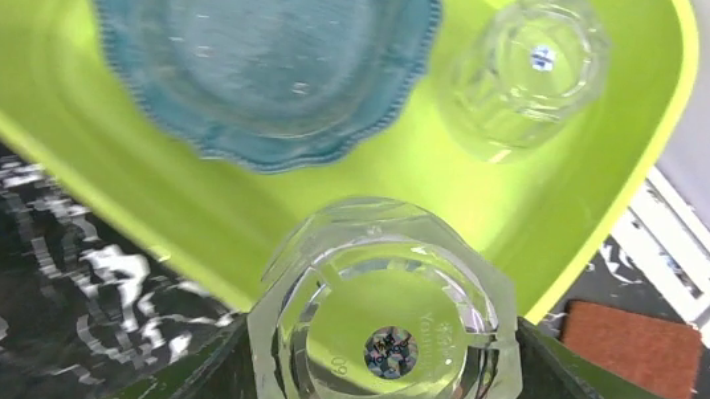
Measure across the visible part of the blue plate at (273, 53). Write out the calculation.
True span ≈ 18.9 cm
Edge pixels: (106, 57), (427, 57)
Apparent span = 427 - 106 = 321 px
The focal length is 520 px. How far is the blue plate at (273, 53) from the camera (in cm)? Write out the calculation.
Depth = focal length × true span / apparent span = 520 × 18.9 / 321 = 30.6 cm
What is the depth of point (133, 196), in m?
0.279
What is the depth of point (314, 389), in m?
0.129
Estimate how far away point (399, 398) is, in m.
0.132
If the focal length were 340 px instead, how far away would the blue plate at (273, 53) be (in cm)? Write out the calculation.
Depth = focal length × true span / apparent span = 340 × 18.9 / 321 = 20.0 cm
